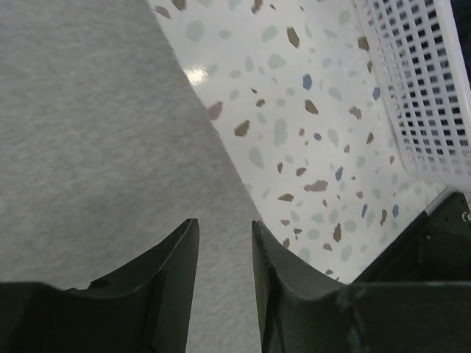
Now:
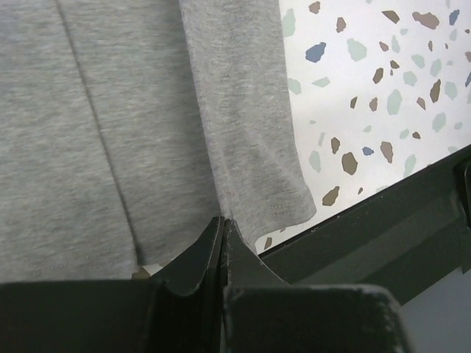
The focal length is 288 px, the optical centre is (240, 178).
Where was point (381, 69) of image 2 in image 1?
[287, 239]
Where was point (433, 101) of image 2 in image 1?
[337, 240]
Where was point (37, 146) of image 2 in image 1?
out of view
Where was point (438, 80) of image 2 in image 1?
[338, 224]
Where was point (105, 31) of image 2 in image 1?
hidden
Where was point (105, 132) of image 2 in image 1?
out of view
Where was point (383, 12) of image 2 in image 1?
[279, 198]
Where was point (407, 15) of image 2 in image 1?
[299, 191]
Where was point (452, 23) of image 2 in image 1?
[338, 179]
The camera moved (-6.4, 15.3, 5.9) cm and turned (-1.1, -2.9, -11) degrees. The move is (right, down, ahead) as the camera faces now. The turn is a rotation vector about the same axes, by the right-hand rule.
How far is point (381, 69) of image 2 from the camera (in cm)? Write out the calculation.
Match in image 1: (287, 239)
Lens distortion: small
Corrected for the turn = (287, 239) rotated by (1.1, 2.9, 11) degrees = (290, 243)
Disparity in y = 243 - 69 = 174 px
Pixels from centre = 243 - 178 = 65 px
Depth = (focal length × move down - pixels from centre × move ahead) / disparity = (288 × 15.3 - 65 × 5.9) / 174 = (4406.4 - 383.5) / 174 = 4022.9 / 174 = 23.1 cm
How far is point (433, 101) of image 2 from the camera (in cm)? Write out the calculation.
Match in image 1: (337, 240)
Lens distortion: small
Corrected for the turn = (337, 240) rotated by (1.1, 2.9, 11) degrees = (340, 254)
Disparity in y = 254 - 101 = 153 px
Pixels from centre = 254 - 178 = 76 px
Depth = (focal length × move down - pixels from centre × move ahead) / disparity = (288 × 15.3 - 76 × 5.9) / 153 = (4406.4 - 448.4) / 153 = 3958 / 153 = 25.9 cm
